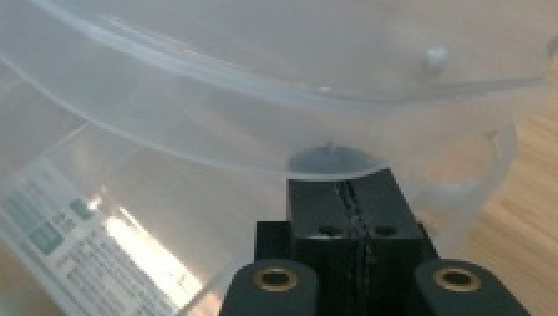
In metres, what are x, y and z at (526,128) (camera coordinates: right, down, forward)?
(0.156, -0.019, 0.337)

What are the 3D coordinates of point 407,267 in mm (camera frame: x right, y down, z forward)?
(20, 17, 84)

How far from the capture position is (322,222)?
0.289ft

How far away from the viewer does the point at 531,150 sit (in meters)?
0.33

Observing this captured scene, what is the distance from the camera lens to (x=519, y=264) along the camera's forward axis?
0.28m

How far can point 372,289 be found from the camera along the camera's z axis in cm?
8.4

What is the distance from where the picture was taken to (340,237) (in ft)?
0.27

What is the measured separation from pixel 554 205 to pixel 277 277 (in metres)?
0.27

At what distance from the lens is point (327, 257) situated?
84 millimetres

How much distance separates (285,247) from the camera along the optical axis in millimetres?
93

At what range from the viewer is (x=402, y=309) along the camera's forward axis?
0.08 metres

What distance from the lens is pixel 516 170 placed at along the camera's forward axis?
1.040 ft

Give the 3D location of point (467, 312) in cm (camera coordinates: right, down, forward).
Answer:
(2.3, 1.9, 6.7)
